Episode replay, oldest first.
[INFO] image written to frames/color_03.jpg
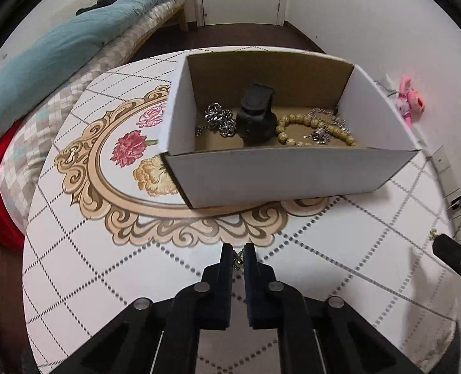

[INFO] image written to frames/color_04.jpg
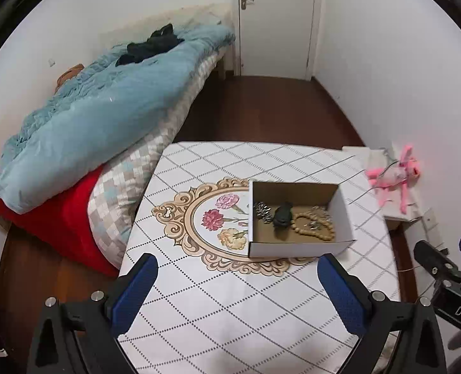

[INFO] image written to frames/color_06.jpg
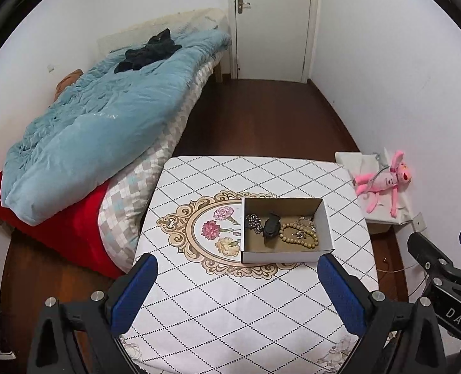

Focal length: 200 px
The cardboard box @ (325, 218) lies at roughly 35.5 cm from the camera.
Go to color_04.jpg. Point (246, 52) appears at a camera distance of 176.0 cm.
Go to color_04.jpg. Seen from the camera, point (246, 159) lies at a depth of 47.1 cm.
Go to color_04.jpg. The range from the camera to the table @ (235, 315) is 25.6 cm.
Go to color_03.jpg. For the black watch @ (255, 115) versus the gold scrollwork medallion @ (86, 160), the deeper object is the gold scrollwork medallion.
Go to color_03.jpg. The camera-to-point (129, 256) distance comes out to 13.1 cm.
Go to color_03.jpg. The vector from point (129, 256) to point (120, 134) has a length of 13.6 cm.
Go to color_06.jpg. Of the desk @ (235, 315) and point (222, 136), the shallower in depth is the desk @ (235, 315).
